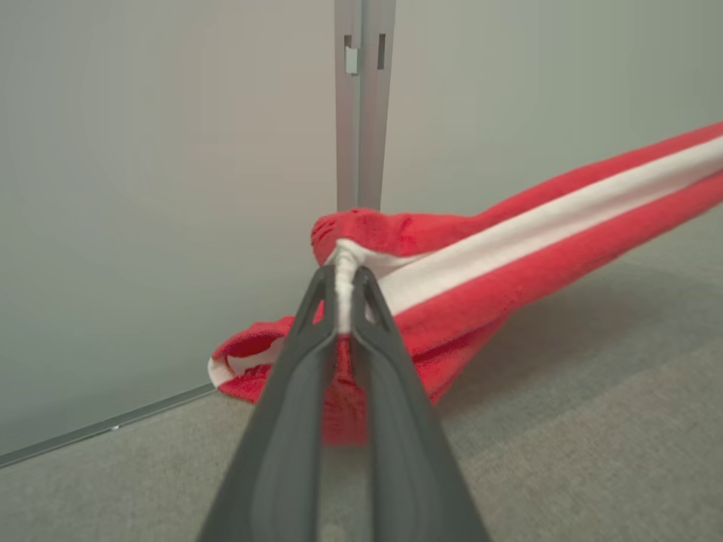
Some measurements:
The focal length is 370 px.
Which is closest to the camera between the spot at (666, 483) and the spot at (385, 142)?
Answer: That's the spot at (666, 483).
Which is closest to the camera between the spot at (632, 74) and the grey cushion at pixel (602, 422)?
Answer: That's the grey cushion at pixel (602, 422).
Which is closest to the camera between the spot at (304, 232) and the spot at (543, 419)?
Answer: That's the spot at (543, 419).
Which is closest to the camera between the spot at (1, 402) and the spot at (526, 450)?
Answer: That's the spot at (526, 450).
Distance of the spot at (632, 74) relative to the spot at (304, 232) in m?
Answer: approx 0.592 meters
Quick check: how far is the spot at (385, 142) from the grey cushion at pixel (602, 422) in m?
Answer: Looks like 0.387 meters.
